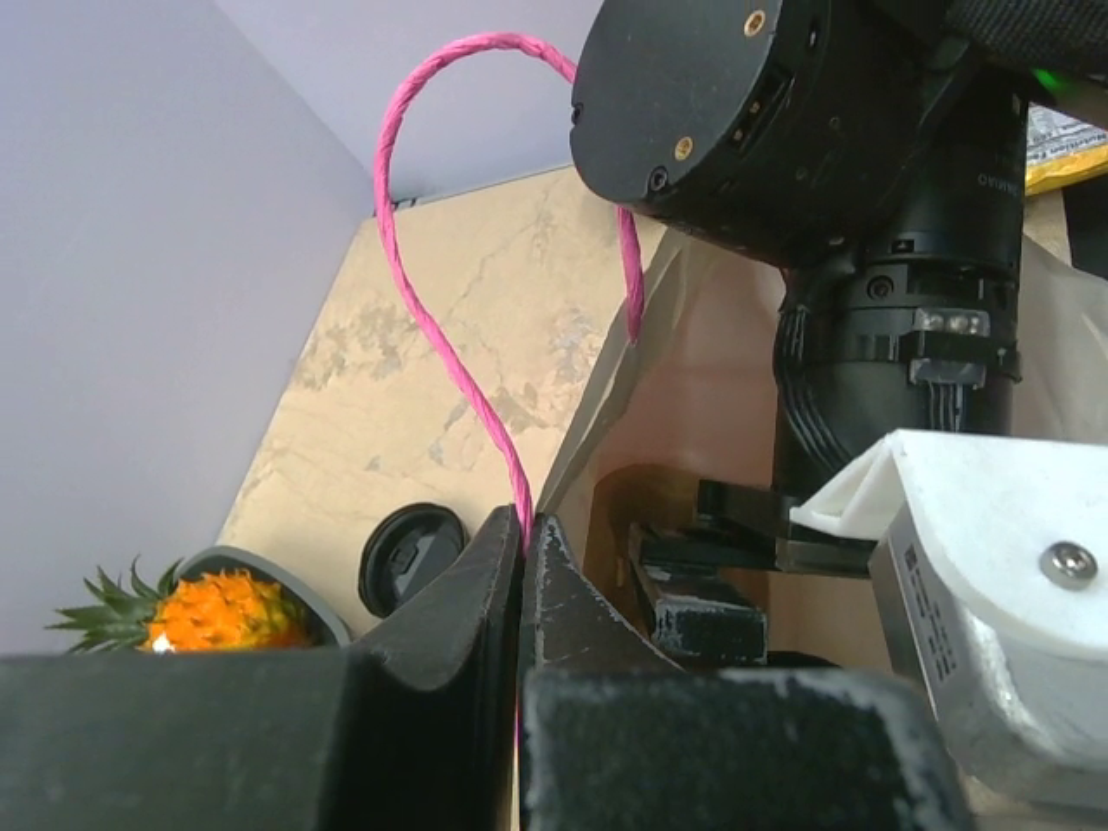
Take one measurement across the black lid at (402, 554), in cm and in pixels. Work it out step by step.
True size: about 9.0 cm
Opposite edges: (359, 591), (452, 513)
Size in pixels = sqrt((452 - 359)^2 + (591 - 513)^2) = 121 px
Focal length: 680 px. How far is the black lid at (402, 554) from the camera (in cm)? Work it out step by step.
Depth = focal length * true size / size in pixels = 680 * 9.0 / 121 = 50.6 cm
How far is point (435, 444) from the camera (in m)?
0.585
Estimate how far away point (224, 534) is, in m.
0.667
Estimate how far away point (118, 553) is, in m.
0.591
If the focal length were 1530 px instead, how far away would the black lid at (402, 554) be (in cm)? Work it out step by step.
Depth = focal length * true size / size in pixels = 1530 * 9.0 / 121 = 113.8 cm
